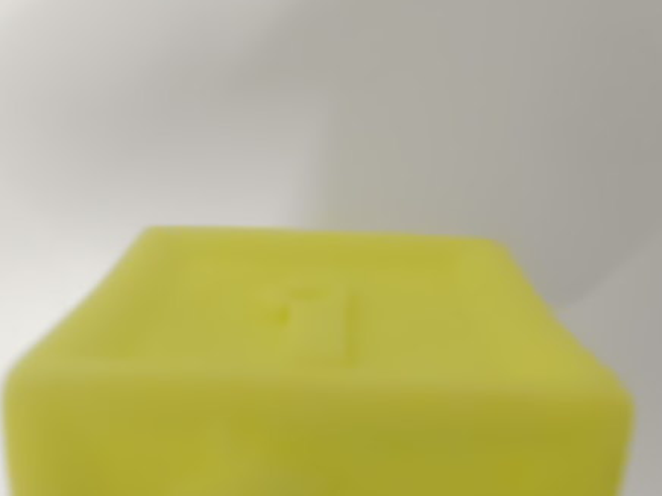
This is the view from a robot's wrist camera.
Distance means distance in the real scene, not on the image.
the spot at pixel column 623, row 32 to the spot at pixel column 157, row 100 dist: 94 mm
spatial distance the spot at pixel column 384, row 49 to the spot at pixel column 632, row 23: 49 mm
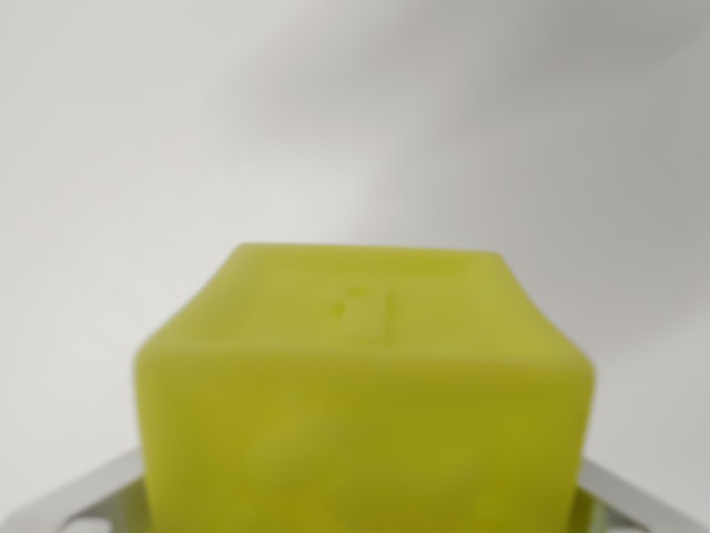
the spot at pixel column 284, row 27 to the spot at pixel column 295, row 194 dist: 83 mm
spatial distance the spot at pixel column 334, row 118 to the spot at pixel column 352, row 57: 31 mm
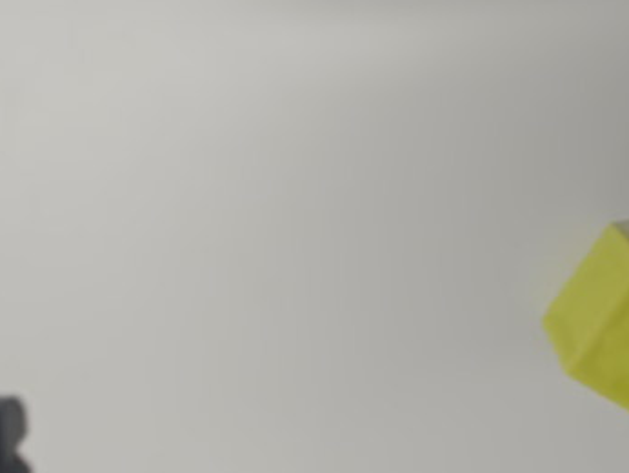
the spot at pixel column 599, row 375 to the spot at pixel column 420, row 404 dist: 96 mm
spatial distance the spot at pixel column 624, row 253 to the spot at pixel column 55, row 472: 279 mm
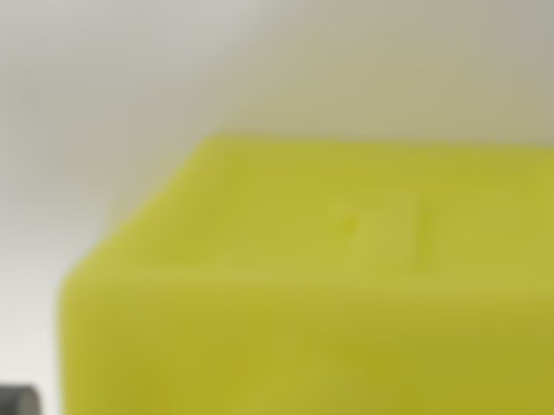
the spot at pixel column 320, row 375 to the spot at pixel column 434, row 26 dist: 60 mm
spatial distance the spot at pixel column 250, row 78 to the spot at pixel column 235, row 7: 10 mm
